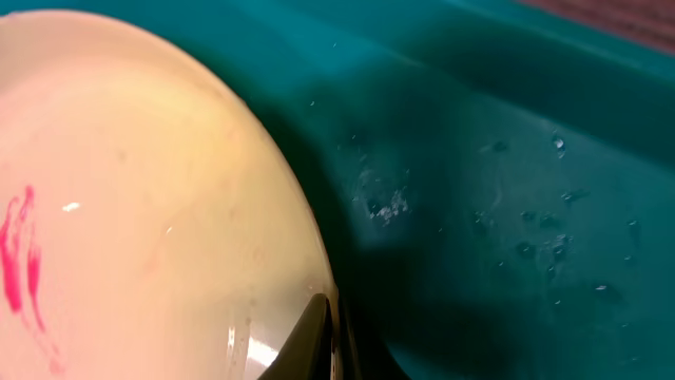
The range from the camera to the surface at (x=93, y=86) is 12 centimeters.
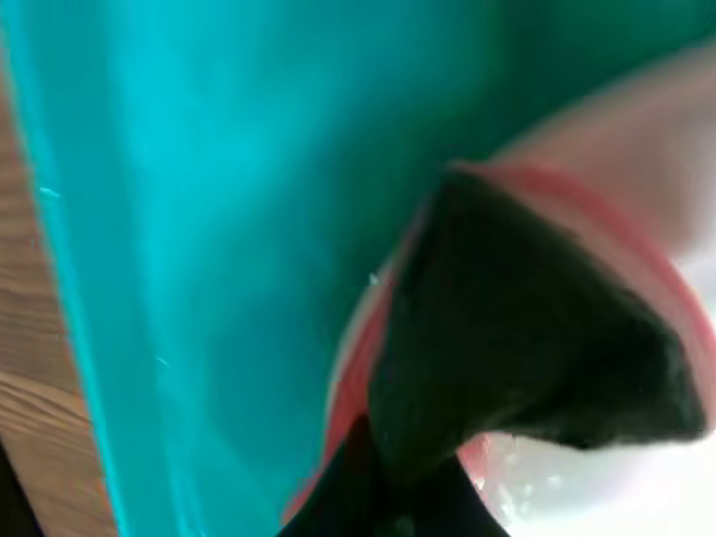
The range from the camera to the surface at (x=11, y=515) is 24 centimeters.
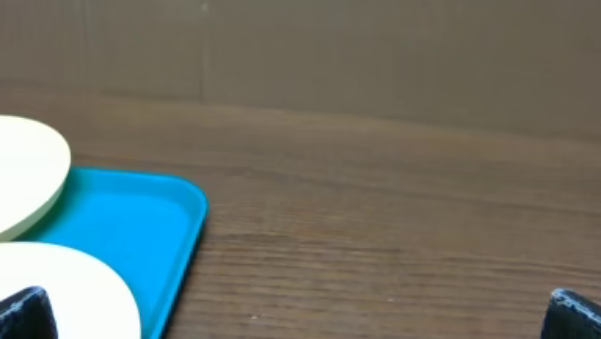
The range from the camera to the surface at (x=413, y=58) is 58 centimeters.
